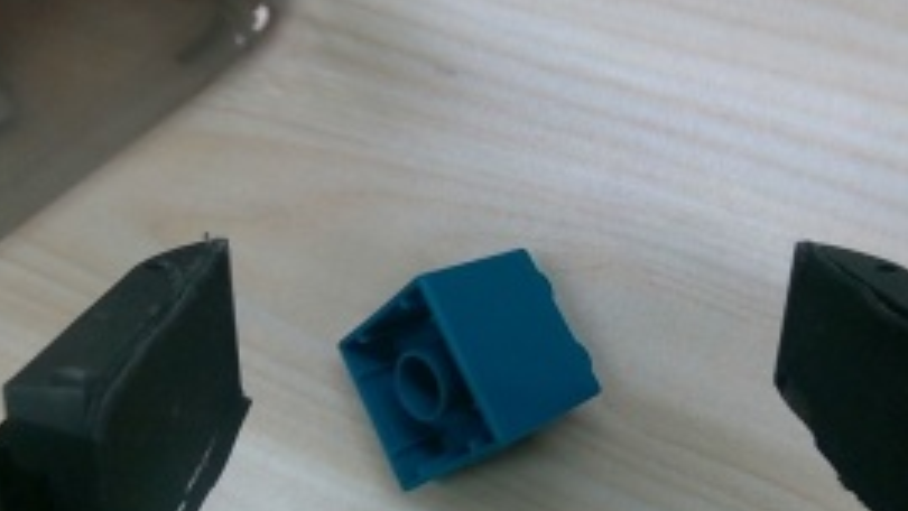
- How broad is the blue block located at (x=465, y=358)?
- For the blue block located at (x=465, y=358), the width is 0.041 m.
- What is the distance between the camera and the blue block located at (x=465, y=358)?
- The depth of the blue block located at (x=465, y=358) is 0.123 m.
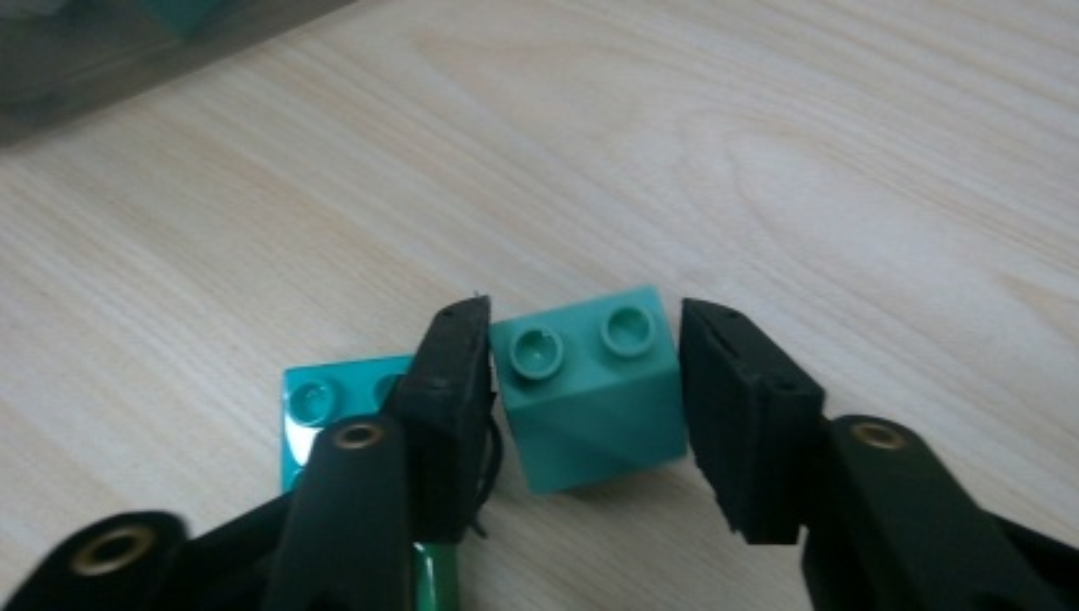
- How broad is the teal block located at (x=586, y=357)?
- For the teal block located at (x=586, y=357), the width is 0.028 m.
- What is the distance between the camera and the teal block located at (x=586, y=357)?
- The depth of the teal block located at (x=586, y=357) is 0.088 m.
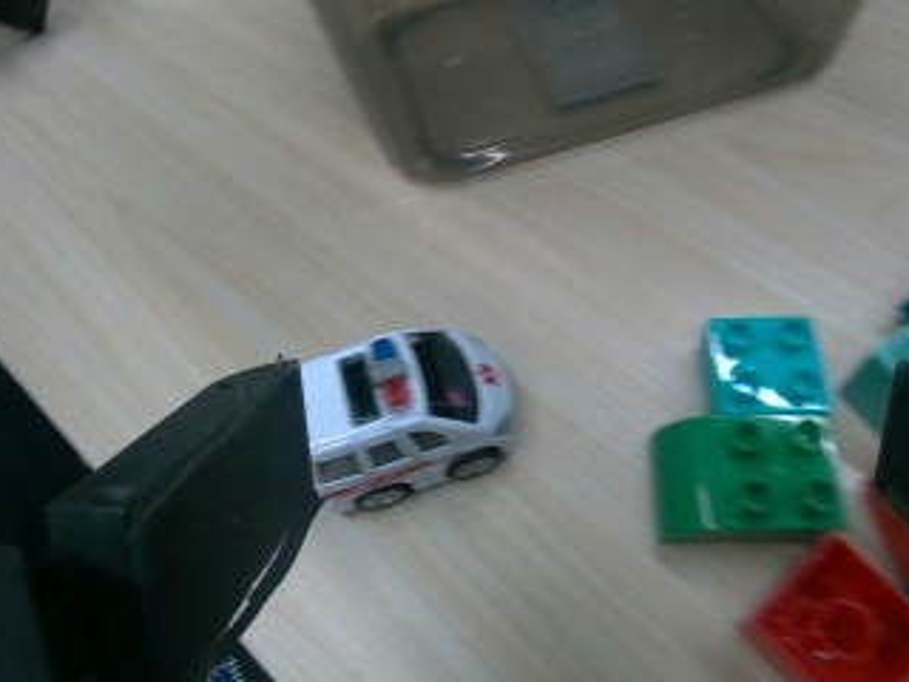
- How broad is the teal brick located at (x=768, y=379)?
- For the teal brick located at (x=768, y=379), the width is 0.033 m.
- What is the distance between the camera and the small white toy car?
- The depth of the small white toy car is 0.163 m.
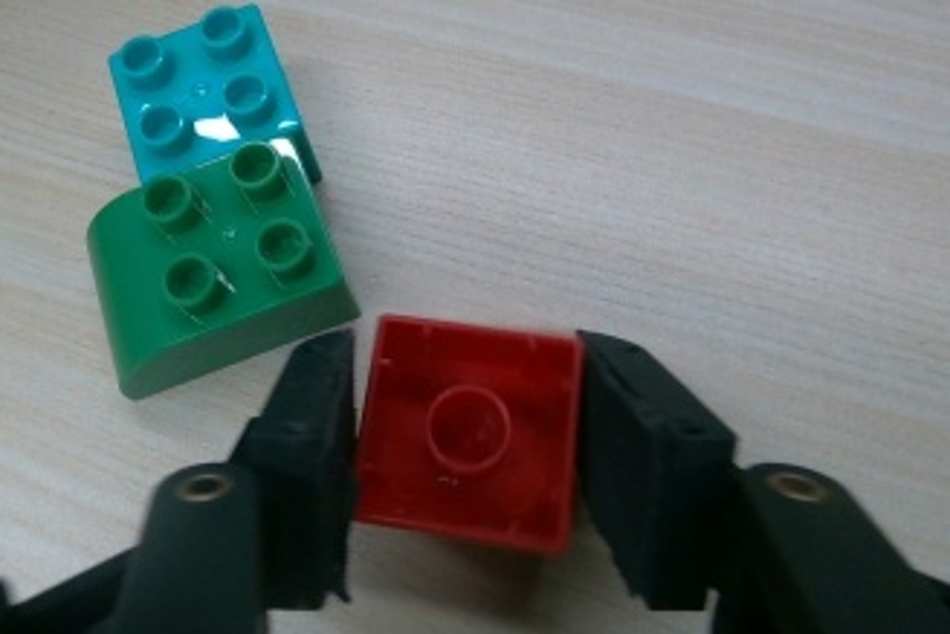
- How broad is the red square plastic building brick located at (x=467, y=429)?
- For the red square plastic building brick located at (x=467, y=429), the width is 0.030 m.
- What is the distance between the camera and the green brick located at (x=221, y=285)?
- The depth of the green brick located at (x=221, y=285) is 0.104 m.
